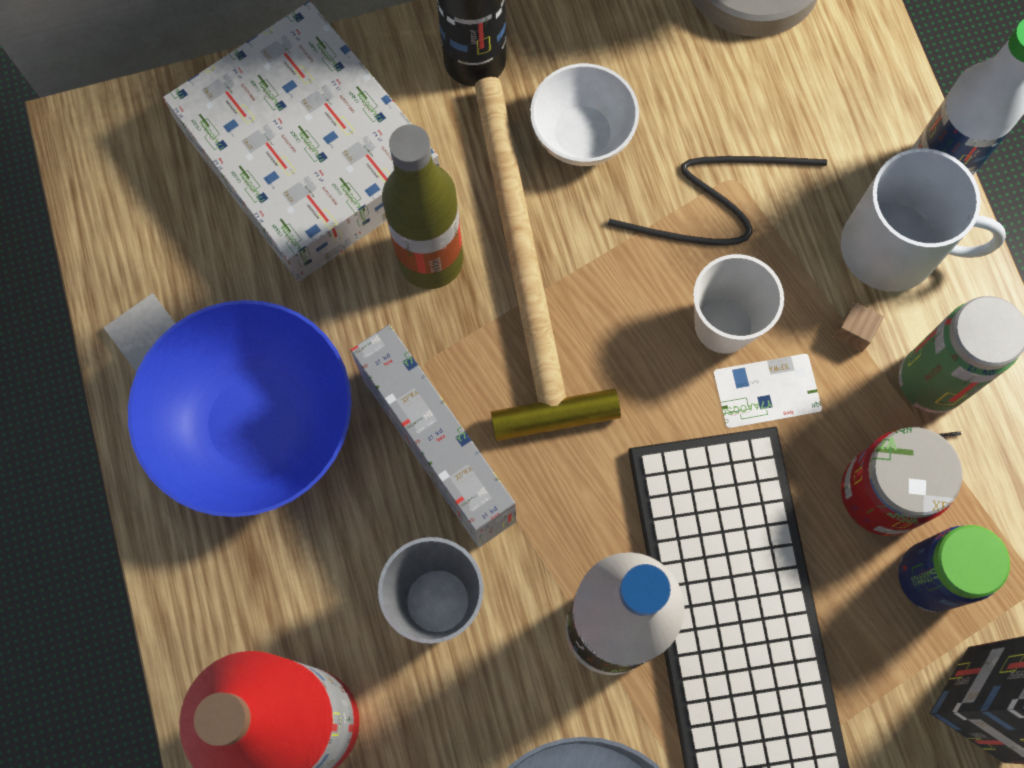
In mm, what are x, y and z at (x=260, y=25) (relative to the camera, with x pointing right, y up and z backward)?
(-259, 369, -1287)

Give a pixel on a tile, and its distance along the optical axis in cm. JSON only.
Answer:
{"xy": [139, 329], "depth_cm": 111.6}

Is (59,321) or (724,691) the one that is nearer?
(724,691)

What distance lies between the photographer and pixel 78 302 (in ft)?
3.71

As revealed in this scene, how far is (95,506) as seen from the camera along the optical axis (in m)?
1.81

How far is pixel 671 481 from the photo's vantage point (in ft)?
3.50

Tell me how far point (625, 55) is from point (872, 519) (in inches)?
19.43

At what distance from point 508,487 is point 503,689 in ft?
0.56

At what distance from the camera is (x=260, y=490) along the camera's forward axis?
41.90 inches

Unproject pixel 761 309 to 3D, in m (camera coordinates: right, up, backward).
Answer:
(0.218, 0.065, -1.090)

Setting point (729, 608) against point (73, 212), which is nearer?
point (729, 608)

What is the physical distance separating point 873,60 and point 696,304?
34.1cm

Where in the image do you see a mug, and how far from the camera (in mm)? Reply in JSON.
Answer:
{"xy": [919, 213], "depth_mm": 1144}

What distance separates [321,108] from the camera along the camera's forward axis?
1117mm

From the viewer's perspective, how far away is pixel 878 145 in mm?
1168

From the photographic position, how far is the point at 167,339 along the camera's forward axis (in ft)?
3.48

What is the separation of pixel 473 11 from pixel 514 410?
341mm

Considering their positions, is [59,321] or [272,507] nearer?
[272,507]

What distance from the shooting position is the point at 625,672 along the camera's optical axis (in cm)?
102.5
